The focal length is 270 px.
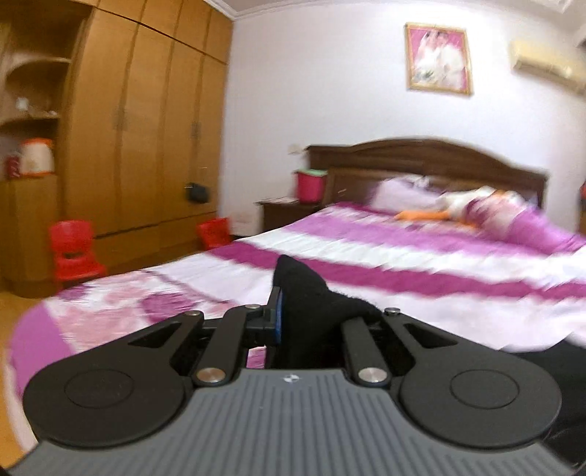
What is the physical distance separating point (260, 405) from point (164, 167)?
2.24m

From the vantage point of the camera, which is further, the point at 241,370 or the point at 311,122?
the point at 311,122

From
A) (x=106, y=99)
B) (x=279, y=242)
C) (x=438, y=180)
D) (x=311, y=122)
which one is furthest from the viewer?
(x=311, y=122)

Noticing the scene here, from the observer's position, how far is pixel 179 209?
220.4cm

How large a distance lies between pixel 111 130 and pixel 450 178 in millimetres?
2514

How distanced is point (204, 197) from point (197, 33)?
1.60 m

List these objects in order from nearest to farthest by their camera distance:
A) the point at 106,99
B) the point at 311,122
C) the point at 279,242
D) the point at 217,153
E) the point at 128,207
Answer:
the point at 279,242 < the point at 106,99 < the point at 128,207 < the point at 311,122 < the point at 217,153

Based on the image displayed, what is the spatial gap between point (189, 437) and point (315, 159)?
2.34 metres

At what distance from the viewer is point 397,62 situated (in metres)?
1.91

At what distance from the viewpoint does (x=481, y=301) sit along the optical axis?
45.9 centimetres

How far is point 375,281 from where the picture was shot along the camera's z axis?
63.1cm

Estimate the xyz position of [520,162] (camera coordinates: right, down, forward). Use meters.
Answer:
(1.911, -0.566, 1.644)

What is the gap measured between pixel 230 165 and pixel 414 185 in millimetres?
1739

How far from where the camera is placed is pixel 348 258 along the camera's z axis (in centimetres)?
83.5

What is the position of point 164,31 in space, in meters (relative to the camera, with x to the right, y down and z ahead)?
(-1.046, -1.623, 1.622)

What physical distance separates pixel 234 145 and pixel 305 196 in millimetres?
993

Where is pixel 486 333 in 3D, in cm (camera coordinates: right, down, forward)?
(33.4, 17.9, 36.0)

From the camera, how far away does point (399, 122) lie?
201.2 centimetres

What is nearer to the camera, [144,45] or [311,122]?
[144,45]

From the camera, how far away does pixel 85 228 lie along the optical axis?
4.216ft

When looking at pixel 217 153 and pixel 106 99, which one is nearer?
pixel 106 99

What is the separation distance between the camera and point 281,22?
7.215 feet

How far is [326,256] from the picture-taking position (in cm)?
85.9
